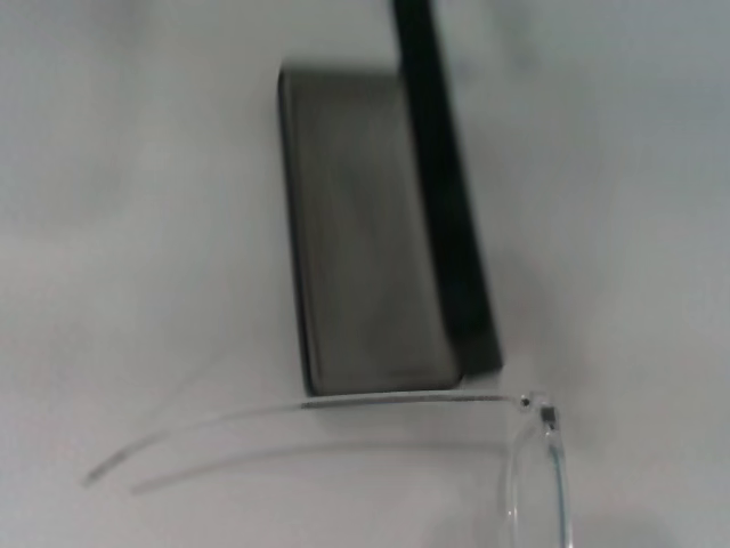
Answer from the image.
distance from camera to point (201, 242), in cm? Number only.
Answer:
31.5
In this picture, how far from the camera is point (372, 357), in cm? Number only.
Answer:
30.6
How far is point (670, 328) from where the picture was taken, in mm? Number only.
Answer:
359
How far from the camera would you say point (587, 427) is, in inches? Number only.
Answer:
12.8
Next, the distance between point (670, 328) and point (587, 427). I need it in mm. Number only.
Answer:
77
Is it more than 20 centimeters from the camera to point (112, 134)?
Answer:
yes
